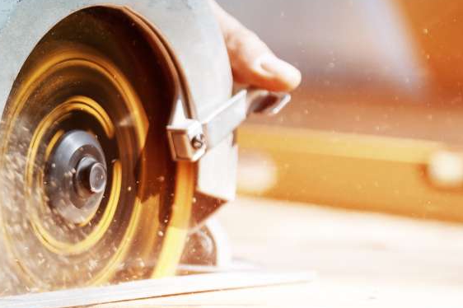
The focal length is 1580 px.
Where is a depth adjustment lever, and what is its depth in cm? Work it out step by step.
Location: (218, 121)
Edges: (169, 144), (291, 95)
Apparent size = √((291 − 169)² + (144 − 95)²) = 131 px
Actual size ≈ 6.1 cm
Distance from the camera = focal length × actual size / apparent size = 1580 × 6.1 / 131 = 73.6 cm
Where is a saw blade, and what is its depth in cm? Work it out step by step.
Location: (70, 173)
Edges: (1, 293), (145, 40)
Apparent size = √((145 − 1)² + (293 − 40)²) = 291 px
Actual size ≈ 12.7 cm
Distance from the camera = focal length × actual size / apparent size = 1580 × 12.7 / 291 = 69.0 cm
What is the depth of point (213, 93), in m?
0.740
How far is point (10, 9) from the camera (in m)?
0.629
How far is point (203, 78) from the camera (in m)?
0.733
